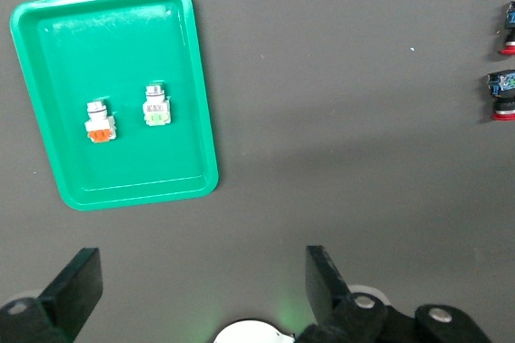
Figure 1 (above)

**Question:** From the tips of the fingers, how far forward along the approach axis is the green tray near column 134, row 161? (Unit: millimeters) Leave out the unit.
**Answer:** 425

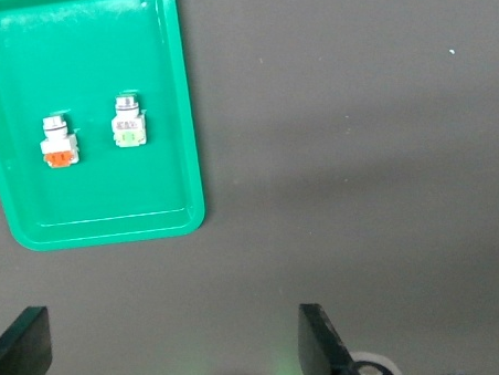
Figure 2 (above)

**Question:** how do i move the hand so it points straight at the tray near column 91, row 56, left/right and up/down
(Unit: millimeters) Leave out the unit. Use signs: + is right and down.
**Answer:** -128, -170

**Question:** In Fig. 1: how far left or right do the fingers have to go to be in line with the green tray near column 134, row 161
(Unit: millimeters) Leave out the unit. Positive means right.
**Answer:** -145

